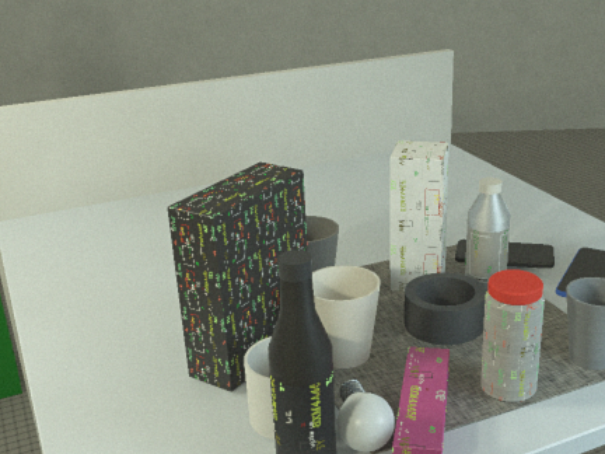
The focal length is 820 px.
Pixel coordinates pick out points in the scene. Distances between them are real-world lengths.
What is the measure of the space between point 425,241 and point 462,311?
141mm

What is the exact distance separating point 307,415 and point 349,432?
2.63 inches

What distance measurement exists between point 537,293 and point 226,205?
339 millimetres

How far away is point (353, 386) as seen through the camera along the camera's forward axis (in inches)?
33.89

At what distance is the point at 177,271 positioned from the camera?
908 mm

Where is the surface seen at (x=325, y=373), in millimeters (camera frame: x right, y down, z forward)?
(22, 134, 747)

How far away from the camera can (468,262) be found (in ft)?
3.66

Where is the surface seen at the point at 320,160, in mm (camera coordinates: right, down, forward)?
(36, -133, 1636)

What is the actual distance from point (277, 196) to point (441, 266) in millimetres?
297

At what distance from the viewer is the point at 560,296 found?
1.10m

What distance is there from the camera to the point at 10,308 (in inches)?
59.17

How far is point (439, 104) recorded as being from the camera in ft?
5.56

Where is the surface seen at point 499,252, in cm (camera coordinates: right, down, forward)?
(26.7, 3.5, 109.1)

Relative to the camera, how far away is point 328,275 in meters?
0.99

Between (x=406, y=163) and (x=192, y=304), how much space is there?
0.34m

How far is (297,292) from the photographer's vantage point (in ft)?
2.36

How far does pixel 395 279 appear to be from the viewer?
112.4cm
